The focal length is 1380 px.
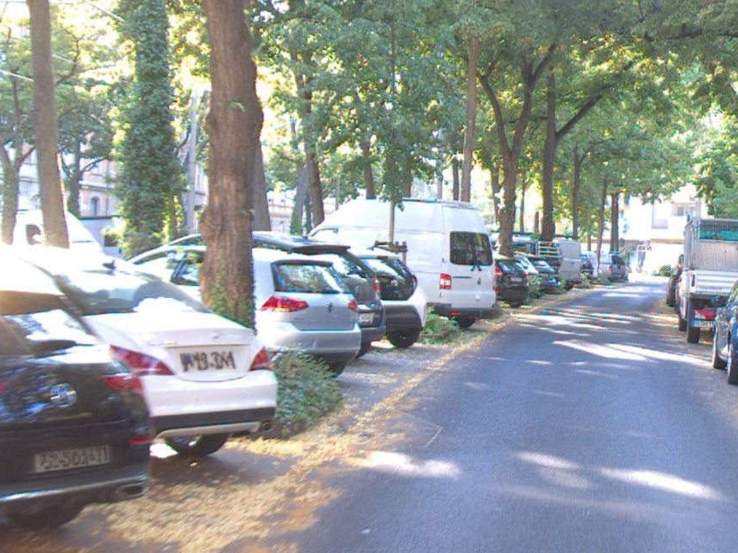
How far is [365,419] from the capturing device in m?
13.6

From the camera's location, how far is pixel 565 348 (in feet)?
77.4

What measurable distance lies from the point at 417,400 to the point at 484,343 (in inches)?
377

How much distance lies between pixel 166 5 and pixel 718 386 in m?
14.5

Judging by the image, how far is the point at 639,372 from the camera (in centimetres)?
1874

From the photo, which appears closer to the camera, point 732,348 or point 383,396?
point 383,396

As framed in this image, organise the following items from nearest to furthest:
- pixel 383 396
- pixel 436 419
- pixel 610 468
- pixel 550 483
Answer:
1. pixel 550 483
2. pixel 610 468
3. pixel 436 419
4. pixel 383 396

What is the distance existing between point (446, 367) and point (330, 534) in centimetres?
1146

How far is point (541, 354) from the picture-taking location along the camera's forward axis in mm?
22002

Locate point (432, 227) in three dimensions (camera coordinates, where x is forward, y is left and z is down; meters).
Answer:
(27.39, -1.26, -0.93)

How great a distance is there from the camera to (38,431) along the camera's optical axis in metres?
6.66

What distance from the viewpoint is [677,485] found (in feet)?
31.1

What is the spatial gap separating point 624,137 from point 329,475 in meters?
56.7

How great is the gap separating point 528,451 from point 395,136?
44.5ft

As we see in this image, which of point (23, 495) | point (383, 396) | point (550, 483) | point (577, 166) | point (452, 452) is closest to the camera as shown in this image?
point (23, 495)

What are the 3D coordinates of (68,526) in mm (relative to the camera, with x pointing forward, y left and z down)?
(7631, 1572, 1265)

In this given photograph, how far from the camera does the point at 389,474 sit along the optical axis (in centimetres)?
1012

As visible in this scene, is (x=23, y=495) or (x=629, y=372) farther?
(x=629, y=372)

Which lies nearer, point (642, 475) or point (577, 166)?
point (642, 475)

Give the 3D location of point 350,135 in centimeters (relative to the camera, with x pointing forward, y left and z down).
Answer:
(2446, 31, -237)

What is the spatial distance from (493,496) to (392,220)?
16.5m

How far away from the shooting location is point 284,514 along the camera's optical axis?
862 centimetres

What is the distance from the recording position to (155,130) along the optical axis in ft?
88.1
